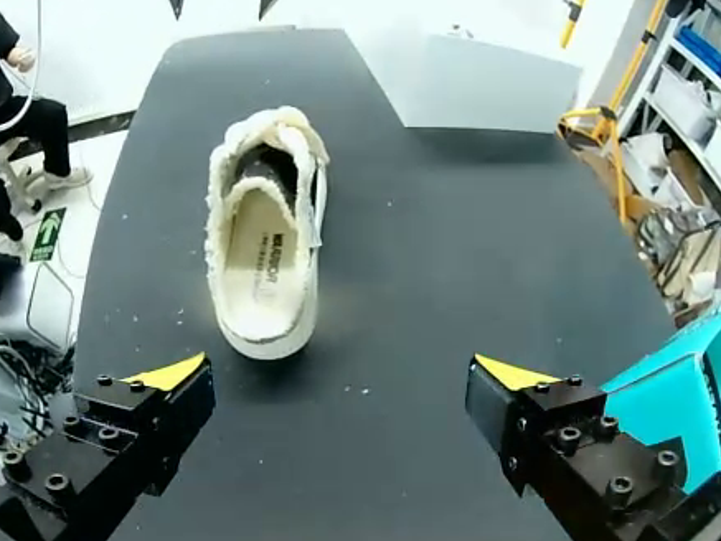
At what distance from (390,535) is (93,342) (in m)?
0.284

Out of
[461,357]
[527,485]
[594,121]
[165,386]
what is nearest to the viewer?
[527,485]

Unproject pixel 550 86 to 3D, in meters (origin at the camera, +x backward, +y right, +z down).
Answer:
(-0.414, 0.291, -0.268)

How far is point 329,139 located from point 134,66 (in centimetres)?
155.7

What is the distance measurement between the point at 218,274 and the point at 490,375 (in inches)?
7.83

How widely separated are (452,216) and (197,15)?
1498 millimetres

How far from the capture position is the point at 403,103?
0.432 m

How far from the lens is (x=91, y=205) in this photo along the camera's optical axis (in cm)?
116.7

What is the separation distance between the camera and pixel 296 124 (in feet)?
0.944

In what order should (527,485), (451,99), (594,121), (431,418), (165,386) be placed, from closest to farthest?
(527,485) < (165,386) < (431,418) < (451,99) < (594,121)

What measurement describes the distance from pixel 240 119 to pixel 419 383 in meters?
0.378

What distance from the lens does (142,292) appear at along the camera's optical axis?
26.6cm

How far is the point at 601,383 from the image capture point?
0.915 ft

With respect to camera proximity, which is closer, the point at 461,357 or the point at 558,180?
the point at 461,357

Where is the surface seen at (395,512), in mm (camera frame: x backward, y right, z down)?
(-209, 27, 177)

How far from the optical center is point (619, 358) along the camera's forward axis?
0.295m

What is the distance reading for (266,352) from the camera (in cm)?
23.8

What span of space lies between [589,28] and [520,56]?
6.257 ft

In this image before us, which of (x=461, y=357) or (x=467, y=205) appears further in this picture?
(x=467, y=205)

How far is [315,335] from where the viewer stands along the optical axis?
0.274m

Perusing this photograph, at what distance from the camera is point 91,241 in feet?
3.541

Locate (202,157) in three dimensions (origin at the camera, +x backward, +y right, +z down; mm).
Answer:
(-361, -184, -129)
